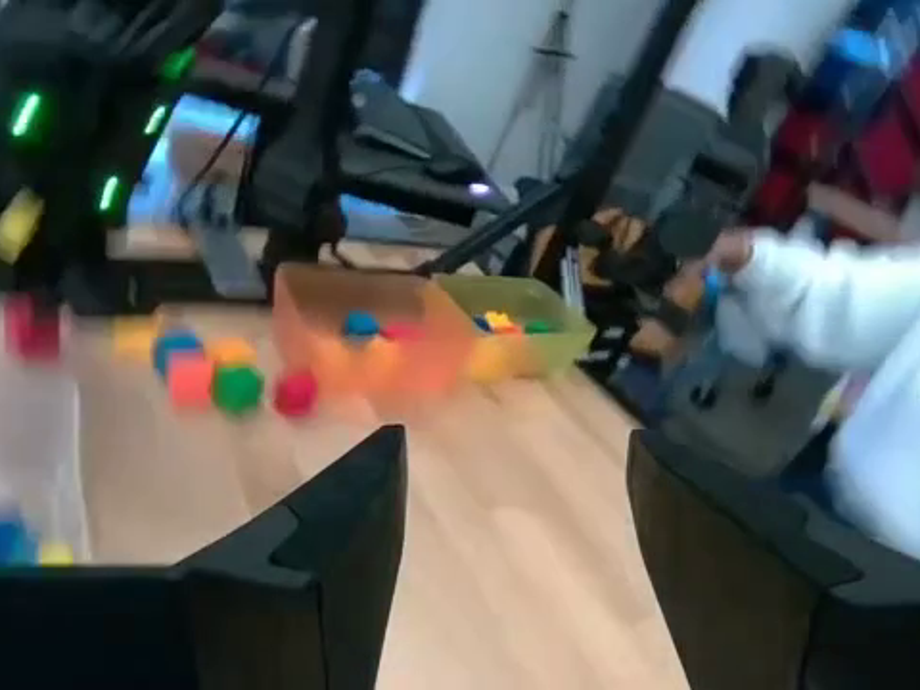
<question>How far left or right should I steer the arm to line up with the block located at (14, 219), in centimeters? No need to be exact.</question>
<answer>Left 27 centimeters.</answer>
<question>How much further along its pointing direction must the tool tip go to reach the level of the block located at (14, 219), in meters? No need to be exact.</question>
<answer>About 0.28 meters.</answer>
